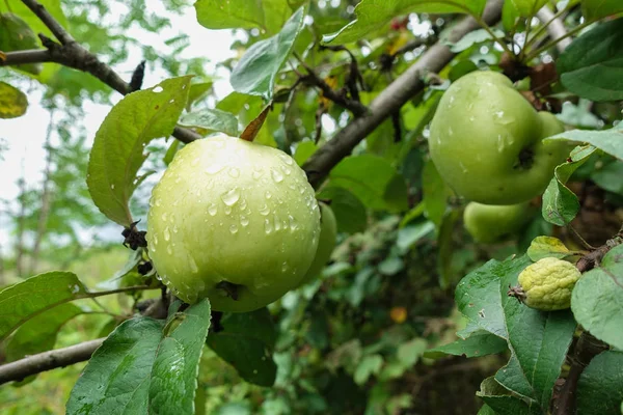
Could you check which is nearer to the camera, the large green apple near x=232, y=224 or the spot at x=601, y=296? The spot at x=601, y=296
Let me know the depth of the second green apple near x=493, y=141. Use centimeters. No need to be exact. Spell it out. Thirty-five centimetres
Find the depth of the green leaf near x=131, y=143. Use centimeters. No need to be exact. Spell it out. Thirty-three centimetres
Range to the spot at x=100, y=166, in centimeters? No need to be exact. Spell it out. Thirty-three centimetres
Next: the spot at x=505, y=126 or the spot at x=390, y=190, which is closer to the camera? The spot at x=505, y=126
